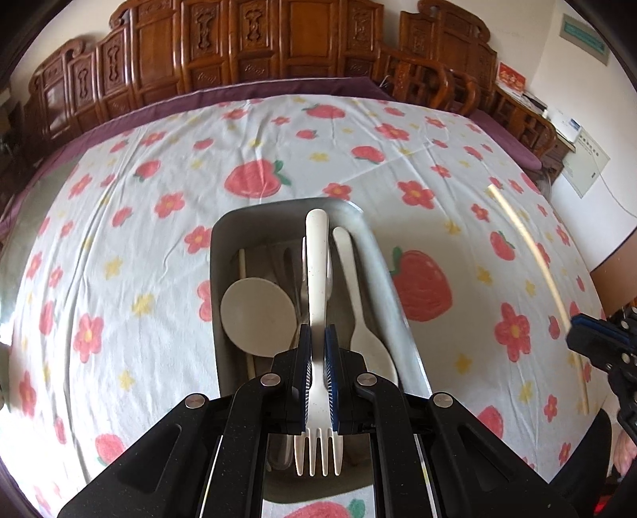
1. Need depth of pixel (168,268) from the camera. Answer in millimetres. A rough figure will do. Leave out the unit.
213
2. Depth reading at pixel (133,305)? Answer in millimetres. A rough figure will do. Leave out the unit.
189
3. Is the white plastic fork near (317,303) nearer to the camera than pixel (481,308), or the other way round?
white plastic fork near (317,303)
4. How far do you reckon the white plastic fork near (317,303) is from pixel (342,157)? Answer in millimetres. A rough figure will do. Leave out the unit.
265
